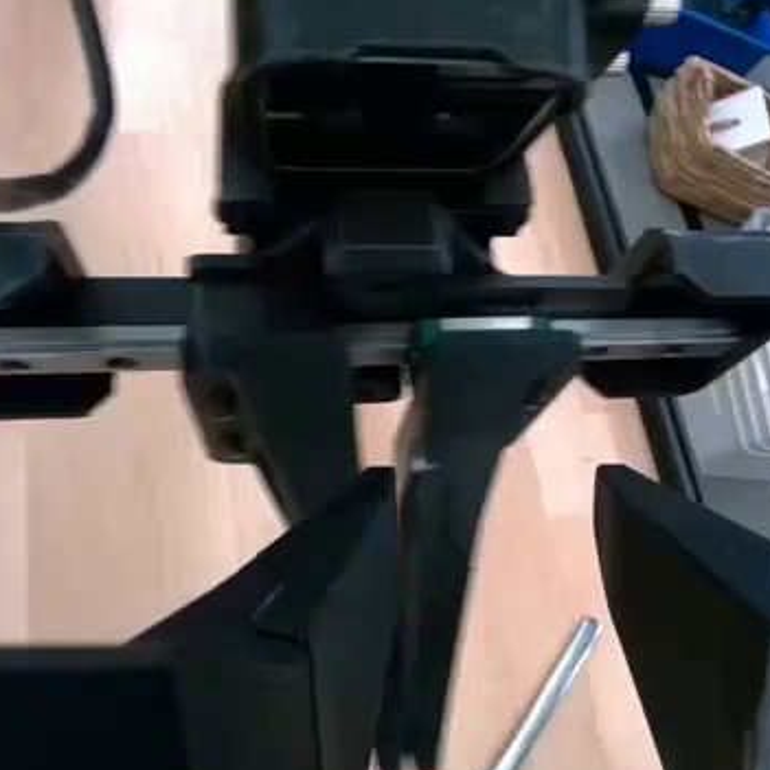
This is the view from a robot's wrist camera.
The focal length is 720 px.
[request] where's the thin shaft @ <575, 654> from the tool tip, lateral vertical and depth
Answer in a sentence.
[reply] Head 7.3 cm right, 23.6 cm down and 23.5 cm forward.
